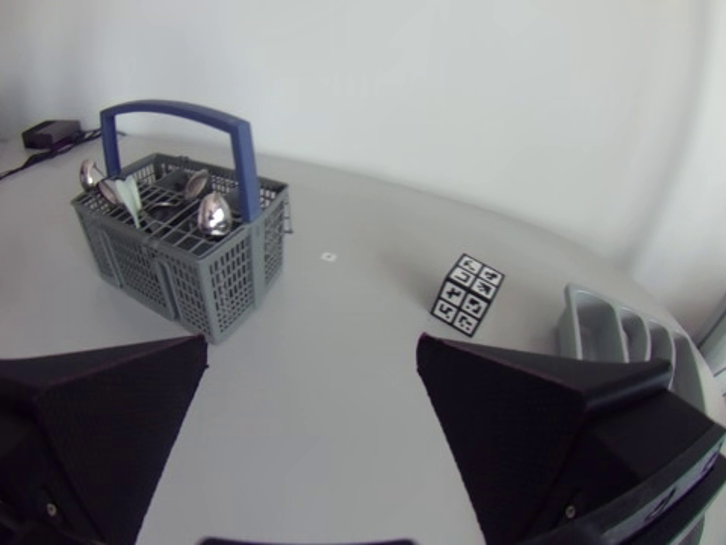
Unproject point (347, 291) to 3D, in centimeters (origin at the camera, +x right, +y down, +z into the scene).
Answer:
(-1.9, 2.3, 41.8)

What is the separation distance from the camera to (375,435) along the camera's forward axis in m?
0.285

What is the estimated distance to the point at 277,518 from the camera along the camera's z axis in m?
0.213

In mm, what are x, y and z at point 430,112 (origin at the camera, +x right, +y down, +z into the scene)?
(130, -287, 573)

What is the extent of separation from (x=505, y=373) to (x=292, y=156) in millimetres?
702

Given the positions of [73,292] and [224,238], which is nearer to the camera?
[224,238]

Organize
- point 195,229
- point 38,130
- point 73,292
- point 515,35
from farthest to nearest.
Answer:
1. point 38,130
2. point 515,35
3. point 73,292
4. point 195,229

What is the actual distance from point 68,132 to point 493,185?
1.123 m

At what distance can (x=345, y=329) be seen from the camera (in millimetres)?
373

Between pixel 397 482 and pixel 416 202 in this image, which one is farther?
pixel 416 202

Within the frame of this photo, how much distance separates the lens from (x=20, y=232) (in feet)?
1.241

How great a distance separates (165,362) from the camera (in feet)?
0.227

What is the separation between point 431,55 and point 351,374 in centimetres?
52.3

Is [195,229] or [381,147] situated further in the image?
[381,147]

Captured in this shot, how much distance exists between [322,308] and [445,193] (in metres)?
0.400

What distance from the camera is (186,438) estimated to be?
0.802 ft

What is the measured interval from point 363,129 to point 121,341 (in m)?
0.546

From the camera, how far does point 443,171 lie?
0.639 m

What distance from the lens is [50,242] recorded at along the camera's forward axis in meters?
0.378

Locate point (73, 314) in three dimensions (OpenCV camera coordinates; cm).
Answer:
(-34.3, 5.6, 30.3)

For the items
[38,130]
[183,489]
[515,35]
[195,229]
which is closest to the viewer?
[183,489]

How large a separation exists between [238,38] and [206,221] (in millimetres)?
517

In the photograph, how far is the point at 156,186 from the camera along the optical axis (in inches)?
12.80
